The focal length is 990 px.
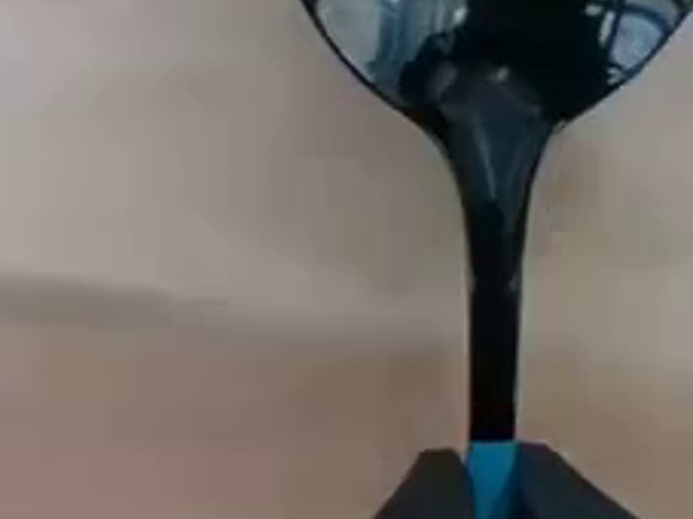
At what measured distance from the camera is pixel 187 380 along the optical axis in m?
0.125

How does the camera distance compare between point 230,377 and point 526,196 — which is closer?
point 526,196

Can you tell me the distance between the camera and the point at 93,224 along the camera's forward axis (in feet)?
0.392

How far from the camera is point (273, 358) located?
0.124 m

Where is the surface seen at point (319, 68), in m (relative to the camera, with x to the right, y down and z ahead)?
(-0.003, -0.021, 0.113)

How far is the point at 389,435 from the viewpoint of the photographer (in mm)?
126

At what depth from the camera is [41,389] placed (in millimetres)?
126

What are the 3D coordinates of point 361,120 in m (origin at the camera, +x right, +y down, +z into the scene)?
(0.002, -0.016, 0.115)

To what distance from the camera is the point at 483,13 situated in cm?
9.5

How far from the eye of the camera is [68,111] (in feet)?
0.380

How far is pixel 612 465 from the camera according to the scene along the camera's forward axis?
0.415 feet

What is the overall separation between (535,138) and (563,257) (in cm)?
2.5

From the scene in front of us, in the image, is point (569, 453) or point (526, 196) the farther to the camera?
point (569, 453)

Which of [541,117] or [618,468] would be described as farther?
[618,468]

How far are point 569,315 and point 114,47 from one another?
6.2 cm

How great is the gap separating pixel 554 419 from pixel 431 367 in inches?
0.68

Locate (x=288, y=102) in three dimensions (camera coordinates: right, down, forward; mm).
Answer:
(-6, -18, 115)

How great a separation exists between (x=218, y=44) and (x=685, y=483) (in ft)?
0.265

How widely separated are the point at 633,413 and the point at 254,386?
0.048 meters

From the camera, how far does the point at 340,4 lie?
95mm

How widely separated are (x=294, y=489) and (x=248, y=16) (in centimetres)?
6.0
